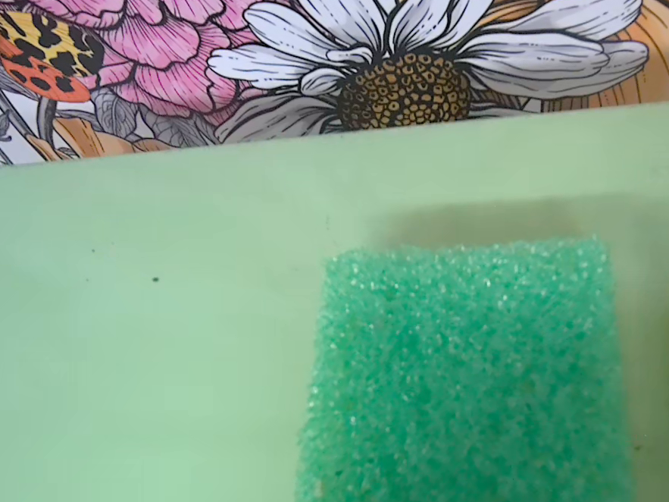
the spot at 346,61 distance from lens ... 15 in
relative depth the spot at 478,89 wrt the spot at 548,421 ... 11 in
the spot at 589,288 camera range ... 4 in
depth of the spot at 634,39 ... 12 in
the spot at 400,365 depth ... 4 in
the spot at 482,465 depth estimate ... 4 in
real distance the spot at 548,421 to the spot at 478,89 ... 13 in
